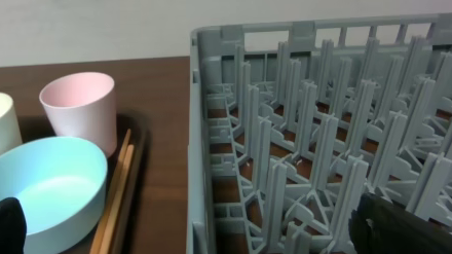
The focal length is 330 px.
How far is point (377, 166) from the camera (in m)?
0.29
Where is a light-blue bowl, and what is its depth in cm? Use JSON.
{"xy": [49, 172], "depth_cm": 33.4}
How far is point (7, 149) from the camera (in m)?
0.33
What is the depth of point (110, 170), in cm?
36.3
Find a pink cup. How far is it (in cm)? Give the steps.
Location: (90, 105)
Opposite edges: (47, 116), (115, 114)
Size in the image = √((115 − 47)² + (116 − 114)²) = 68 px
Real size ≈ 6.7 cm
Depth = focal length × real size / size in the image = 330 × 6.7 / 68 = 32.5 cm
